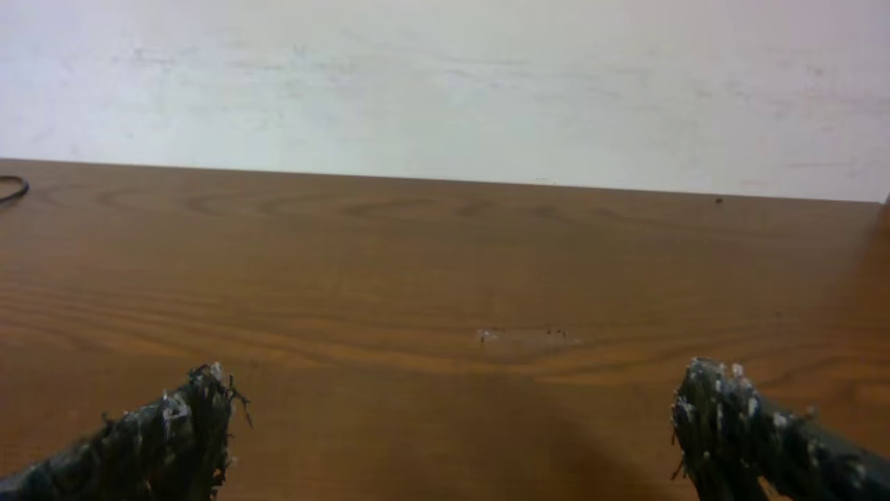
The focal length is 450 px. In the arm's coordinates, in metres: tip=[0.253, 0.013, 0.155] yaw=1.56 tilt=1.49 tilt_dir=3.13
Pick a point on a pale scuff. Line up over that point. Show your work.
Pale scuff: pixel (515, 334)
Spot straight below the gripper: below the picture
Offset right in the picture ≈ 0.060 m
Offset up in the picture ≈ 0.214 m
Picture right, in the arm's axes = (cos(yaw), sin(yaw)) = (cos(1.56), sin(1.56)) = (0.011, 1.000)
Picture up, in the arm's axes = (-sin(yaw), cos(yaw)) = (-1.000, 0.011)
Move = offset right × picture right + offset up × picture up = 0.060 × (0.011, 1.000) + 0.214 × (-1.000, 0.011) = (-0.213, 0.062) m
New position = tip + move = (0.253, 0.013) + (-0.213, 0.062) = (0.040, 0.075) m
Length of the move = √((-0.213)² + 0.062²) = 0.222 m
Already lined up (within 0.02 m)? 0.222 ≥ 0.02, so no
